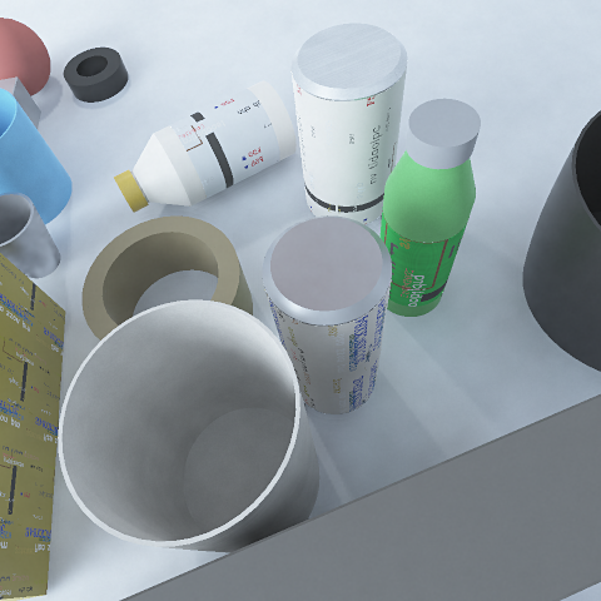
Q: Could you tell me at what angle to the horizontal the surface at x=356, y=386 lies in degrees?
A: 90 degrees
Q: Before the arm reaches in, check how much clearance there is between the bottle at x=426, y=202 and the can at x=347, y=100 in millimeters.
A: 37 millimetres
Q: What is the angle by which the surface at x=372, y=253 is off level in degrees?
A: 0 degrees
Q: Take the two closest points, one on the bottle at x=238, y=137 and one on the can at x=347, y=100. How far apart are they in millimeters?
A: 19 millimetres
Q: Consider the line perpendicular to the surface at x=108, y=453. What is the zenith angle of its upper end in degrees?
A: 90 degrees
